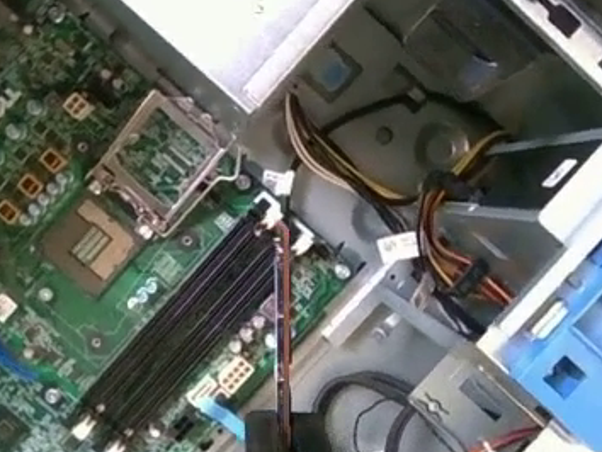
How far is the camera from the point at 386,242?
1.144 ft

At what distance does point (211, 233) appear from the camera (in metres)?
0.36

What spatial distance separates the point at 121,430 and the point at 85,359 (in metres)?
0.04

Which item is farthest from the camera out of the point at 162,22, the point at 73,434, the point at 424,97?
the point at 424,97

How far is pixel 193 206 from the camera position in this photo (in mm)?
349

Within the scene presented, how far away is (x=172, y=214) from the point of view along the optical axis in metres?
0.35

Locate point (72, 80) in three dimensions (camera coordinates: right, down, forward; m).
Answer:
(-0.121, -0.077, 0.349)

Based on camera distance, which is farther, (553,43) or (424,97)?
(424,97)

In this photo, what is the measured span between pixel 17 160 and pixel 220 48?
184mm

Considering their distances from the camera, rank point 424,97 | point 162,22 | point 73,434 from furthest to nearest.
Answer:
point 424,97 > point 73,434 > point 162,22

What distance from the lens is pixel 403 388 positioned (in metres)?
0.38

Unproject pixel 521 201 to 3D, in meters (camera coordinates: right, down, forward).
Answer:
(0.079, -0.009, 0.253)

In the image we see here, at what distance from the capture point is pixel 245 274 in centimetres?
35.8

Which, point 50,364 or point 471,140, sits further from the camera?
point 471,140

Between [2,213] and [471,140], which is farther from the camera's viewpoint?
[471,140]

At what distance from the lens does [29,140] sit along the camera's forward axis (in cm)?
34.9

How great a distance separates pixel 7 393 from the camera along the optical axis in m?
0.35

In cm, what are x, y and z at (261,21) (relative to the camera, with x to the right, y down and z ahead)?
(-1.3, -6.5, 21.7)

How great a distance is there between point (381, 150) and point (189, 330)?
144 millimetres

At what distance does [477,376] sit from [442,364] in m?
0.02

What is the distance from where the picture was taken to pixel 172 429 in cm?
35.4

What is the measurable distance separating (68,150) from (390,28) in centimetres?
18.5

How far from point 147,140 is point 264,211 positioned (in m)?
0.07
